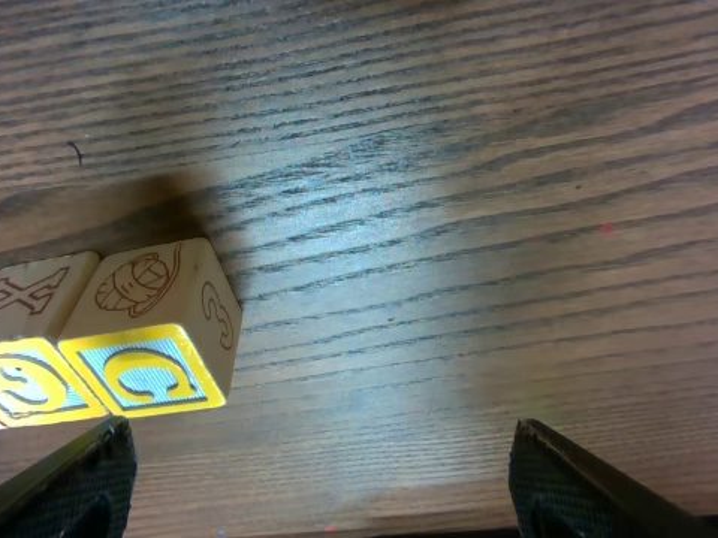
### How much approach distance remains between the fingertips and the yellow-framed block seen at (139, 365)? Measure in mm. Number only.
16

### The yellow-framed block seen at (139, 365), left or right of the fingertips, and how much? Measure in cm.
4.0 to the left

